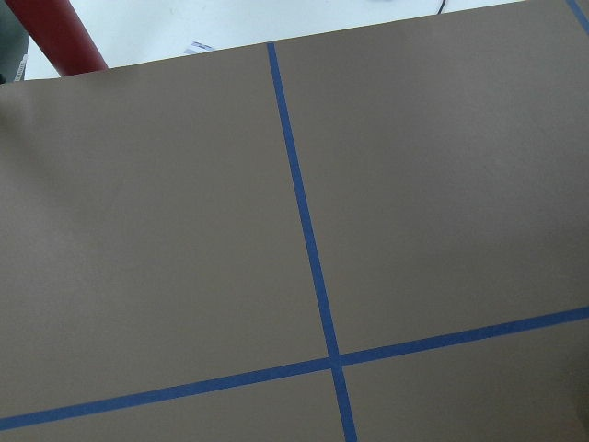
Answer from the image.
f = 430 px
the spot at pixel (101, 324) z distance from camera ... 41 centimeters
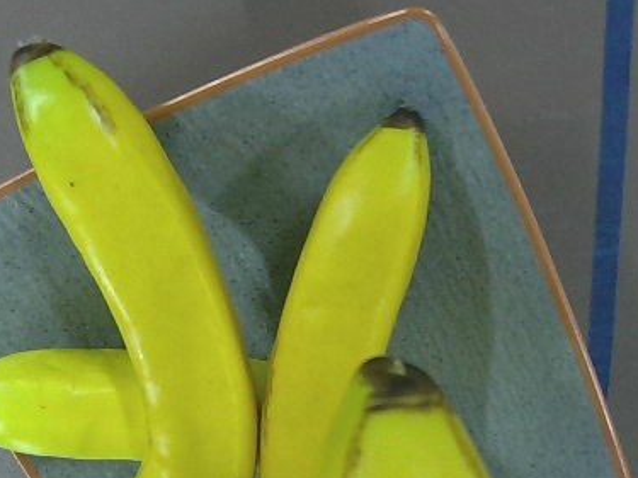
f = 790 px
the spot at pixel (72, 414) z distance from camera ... 28 centimeters
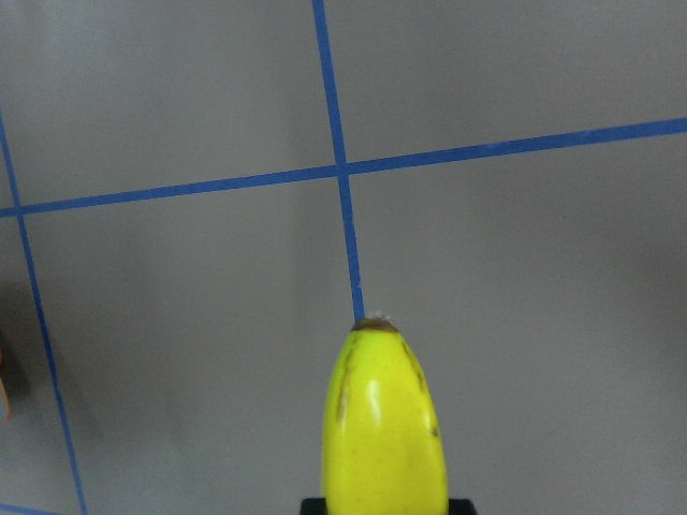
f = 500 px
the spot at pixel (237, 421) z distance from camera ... 52 centimeters
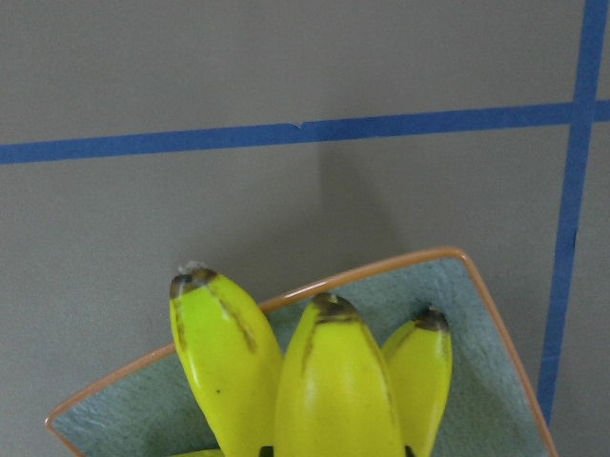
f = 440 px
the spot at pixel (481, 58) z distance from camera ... 20 centimeters
